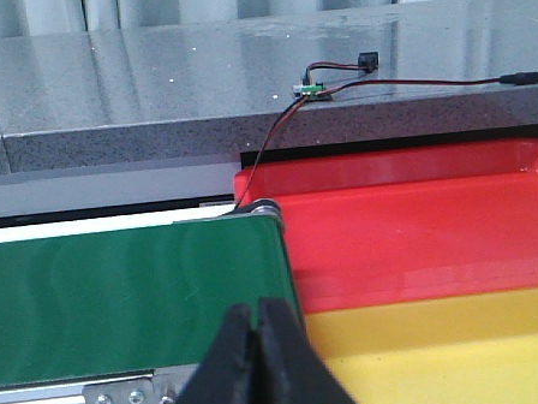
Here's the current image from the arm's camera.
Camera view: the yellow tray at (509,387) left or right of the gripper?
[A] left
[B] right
B
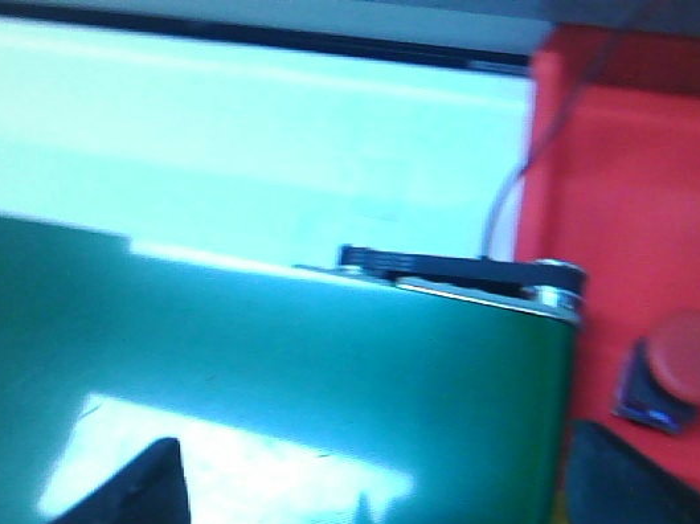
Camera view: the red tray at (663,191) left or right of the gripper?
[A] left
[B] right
B
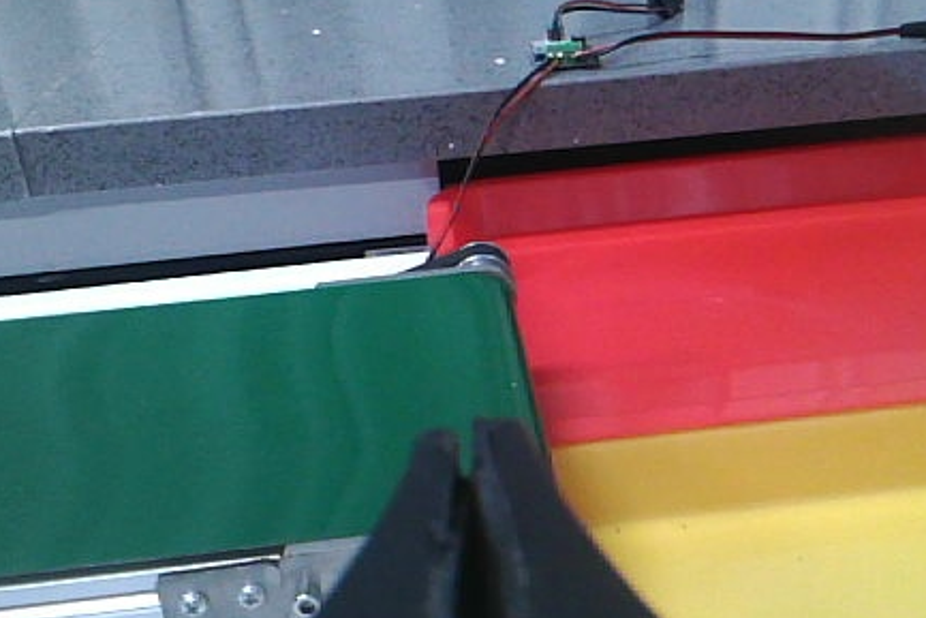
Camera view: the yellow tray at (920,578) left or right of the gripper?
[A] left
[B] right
B
